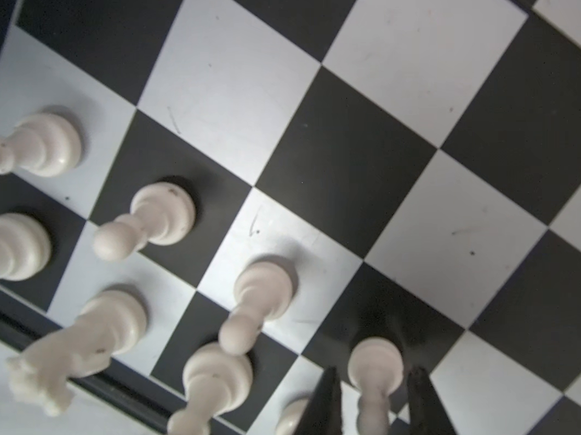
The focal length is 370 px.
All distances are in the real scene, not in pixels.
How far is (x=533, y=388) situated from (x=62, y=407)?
12.5cm

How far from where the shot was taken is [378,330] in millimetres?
108

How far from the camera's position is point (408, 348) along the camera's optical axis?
107 mm

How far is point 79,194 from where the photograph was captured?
118 millimetres

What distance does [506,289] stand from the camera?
94 mm

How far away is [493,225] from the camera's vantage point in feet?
0.293

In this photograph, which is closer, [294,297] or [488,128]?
[488,128]

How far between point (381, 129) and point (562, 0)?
51 mm

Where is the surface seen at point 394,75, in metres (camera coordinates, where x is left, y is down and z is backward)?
(-0.026, -0.033, -0.085)

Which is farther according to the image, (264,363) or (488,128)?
(264,363)

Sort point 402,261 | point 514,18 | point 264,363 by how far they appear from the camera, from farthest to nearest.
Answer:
point 264,363 > point 402,261 > point 514,18

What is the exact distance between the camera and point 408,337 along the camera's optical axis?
106mm

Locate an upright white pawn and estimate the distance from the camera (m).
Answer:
(374,362), 0.103 m

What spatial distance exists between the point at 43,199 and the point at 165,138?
42 millimetres

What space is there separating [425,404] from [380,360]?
0.086 ft

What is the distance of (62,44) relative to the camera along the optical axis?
0.105 metres

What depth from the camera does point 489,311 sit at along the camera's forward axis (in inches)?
3.82

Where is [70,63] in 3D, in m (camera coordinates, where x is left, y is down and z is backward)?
(0.055, -0.038, -0.106)
